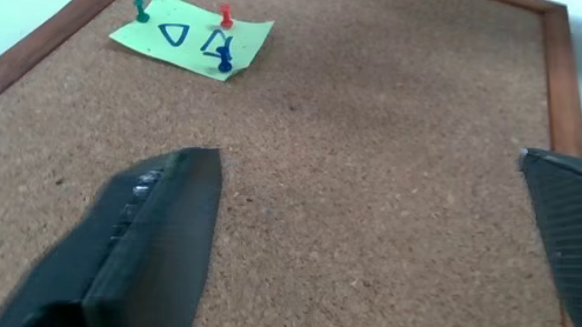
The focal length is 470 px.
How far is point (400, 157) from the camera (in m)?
0.220
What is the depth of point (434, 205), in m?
0.203
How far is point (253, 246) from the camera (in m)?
0.179
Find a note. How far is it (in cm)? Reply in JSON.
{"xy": [192, 34], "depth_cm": 26.2}
